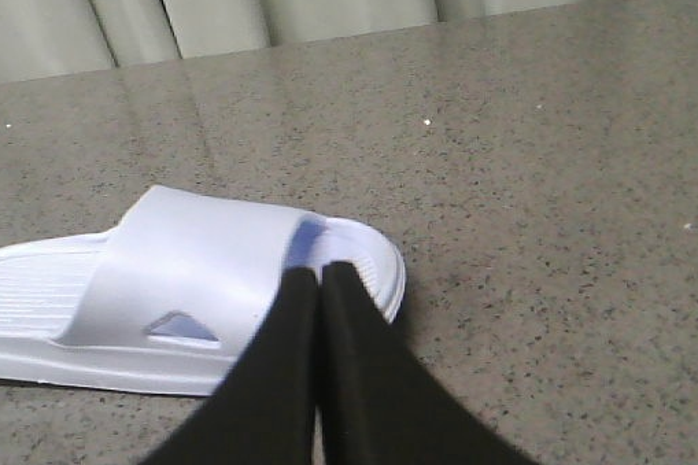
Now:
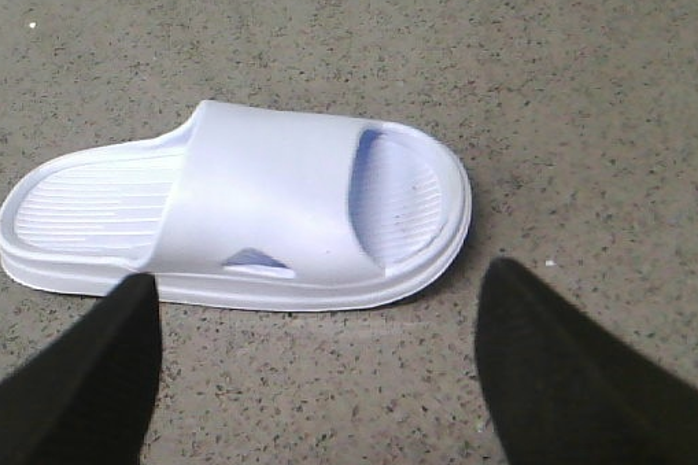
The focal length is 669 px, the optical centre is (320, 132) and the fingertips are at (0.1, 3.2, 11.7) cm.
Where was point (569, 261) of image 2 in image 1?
[503, 349]
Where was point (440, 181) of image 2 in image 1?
[377, 265]
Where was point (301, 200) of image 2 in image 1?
[233, 267]
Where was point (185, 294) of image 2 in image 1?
[103, 375]
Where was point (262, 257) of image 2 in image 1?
[188, 323]
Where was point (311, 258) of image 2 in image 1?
[238, 323]
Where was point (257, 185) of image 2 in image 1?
[191, 251]
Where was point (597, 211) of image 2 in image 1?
[531, 305]
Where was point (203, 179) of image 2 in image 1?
[137, 248]
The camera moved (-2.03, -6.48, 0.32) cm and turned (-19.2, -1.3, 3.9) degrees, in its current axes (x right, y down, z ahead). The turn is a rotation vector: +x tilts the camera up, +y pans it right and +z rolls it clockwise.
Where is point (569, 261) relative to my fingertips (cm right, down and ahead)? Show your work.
Same point in image 1: (503, 349)
Lens distortion: small
Corrected for the turn = (503, 349) rotated by (19.2, 1.3, -3.9) degrees = (517, 106)
Shift in y = 106 - 261 = -155 px
Pixels from centre = 106 - 132 = -26 px
Depth = (focal length * move down - pixels from centre * move ahead) / shift = (669 * (-6.48) - (-26) * 0.32) / (-155) = (-4335.12 - (-8.32)) / (-155) = -4326.8 / (-155) = 27.9 cm
Right of the camera = (x - centre x) * depth / focal length = (569 - 320) * 27.9 / 669 = 10.4 cm
Down from the camera = (y - centre y) * depth / focal length = (261 - 132) * 27.9 / 669 = 5.4 cm
From the fingertips = (right, down, depth) - fingertips = (10.4, 5.4, 27.9) - (0.1, 3.2, 11.7) = (10.3, 2.2, 16.2) cm
Between the fingers? no
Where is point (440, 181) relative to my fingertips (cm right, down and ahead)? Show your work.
Same point in image 1: (377, 265)
Lens distortion: small
Corrected for the turn = (377, 265) rotated by (19.2, 1.3, -3.9) degrees = (393, 34)
Shift in y = 34 - 181 = -147 px
Pixels from centre = 34 - 132 = -98 px
Depth = (focal length * move down - pixels from centre * move ahead) / shift = (669 * (-6.48) - (-98) * 0.32) / (-147) = (-4335.12 - (-31.36)) / (-147) = -4303.76 / (-147) = 29.3 cm
Right of the camera = (x - centre x) * depth / focal length = (440 - 320) * 29.3 / 669 = 5.3 cm
Down from the camera = (y - centre y) * depth / focal length = (181 - 132) * 29.3 / 669 = 2.1 cm
From the fingertips = (right, down, depth) - fingertips = (5.3, 2.1, 29.3) - (0.1, 3.2, 11.7) = (5.2, -1.1, 17.6) cm
Between the fingers? no
